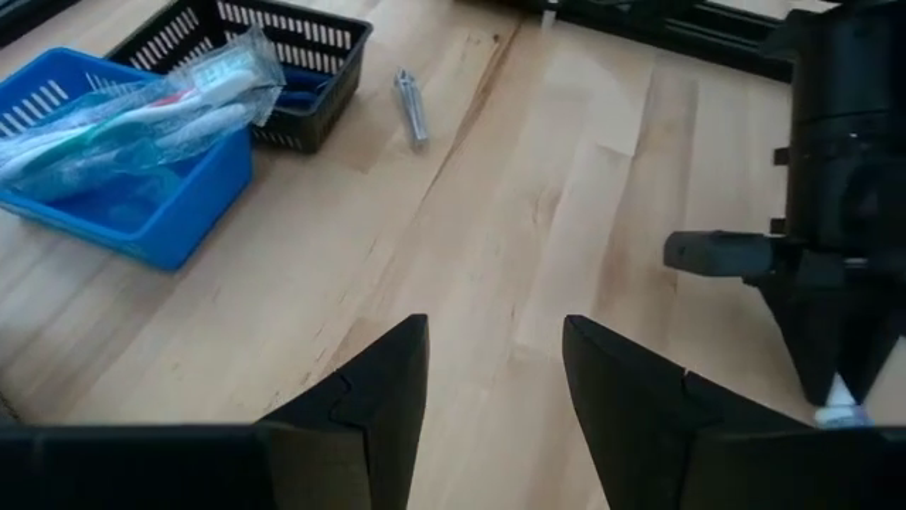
alignment offset from the gripper axis to the black bin seen at (x=319, y=40): left: 5 inches; up: 4 inches
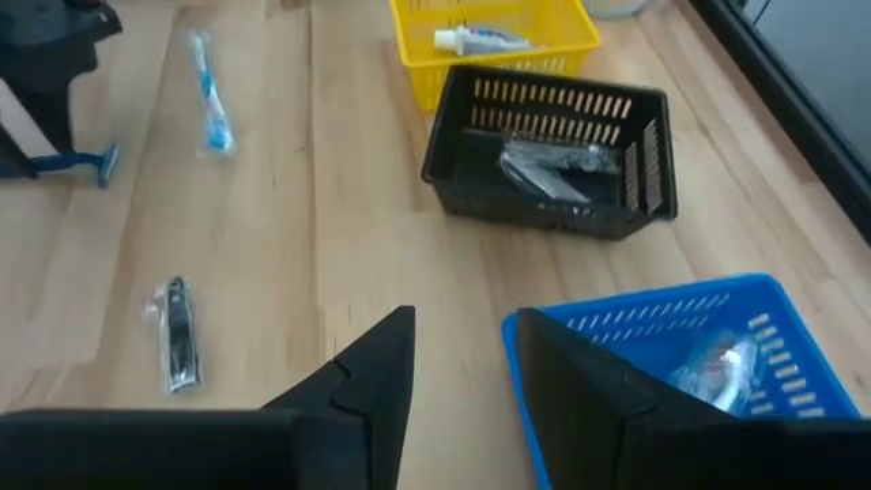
alignment offset from the gripper axis to the yellow bin seen at (x=551, y=21): right: 4 inches; up: 4 inches
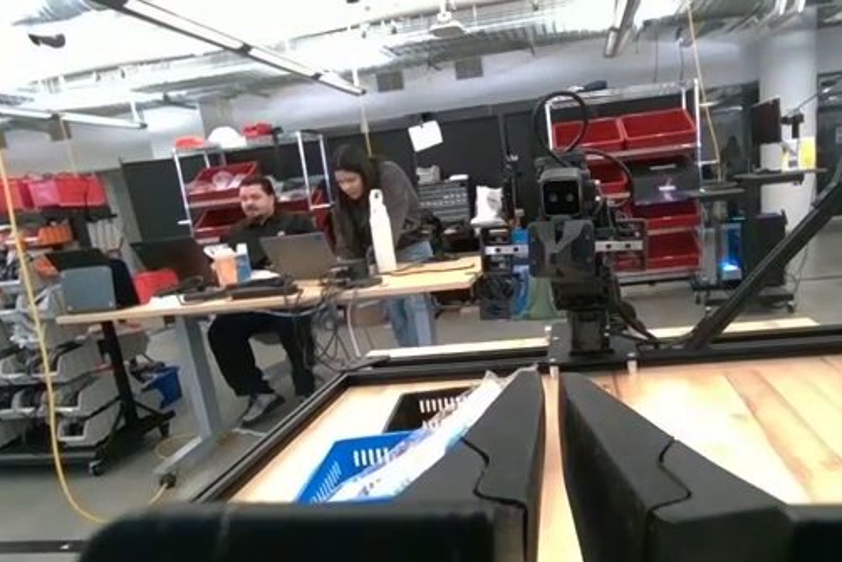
alignment offset from the gripper axis to the blue bin seen at (x=354, y=453): left: 6 inches; down: 9 inches
